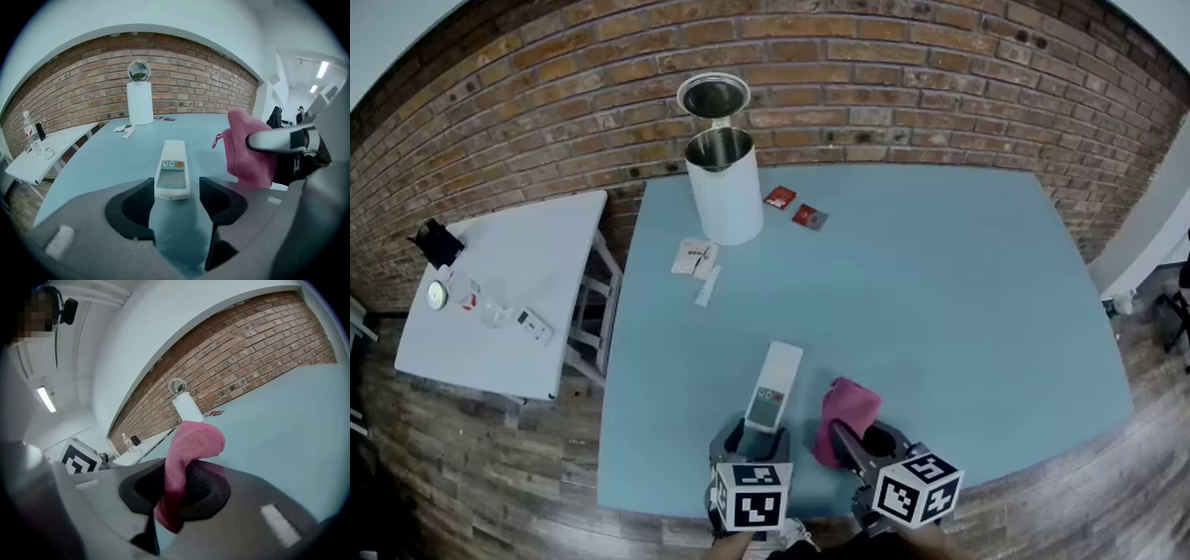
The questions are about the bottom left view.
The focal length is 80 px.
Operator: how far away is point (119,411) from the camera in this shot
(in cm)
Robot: 135.4 centimeters.
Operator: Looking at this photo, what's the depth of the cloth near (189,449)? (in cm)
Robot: 9.0 centimeters.
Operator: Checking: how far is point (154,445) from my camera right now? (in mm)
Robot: 680 millimeters.
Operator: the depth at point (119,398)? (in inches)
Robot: 42.1 inches.
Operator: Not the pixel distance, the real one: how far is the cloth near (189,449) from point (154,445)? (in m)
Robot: 0.658 meters.
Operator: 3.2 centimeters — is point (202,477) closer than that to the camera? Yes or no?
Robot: No.
